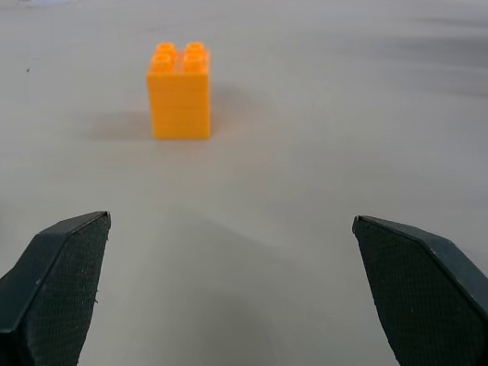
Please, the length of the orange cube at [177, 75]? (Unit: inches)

2.1

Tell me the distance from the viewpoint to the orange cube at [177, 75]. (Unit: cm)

19.1

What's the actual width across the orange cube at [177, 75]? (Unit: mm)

33

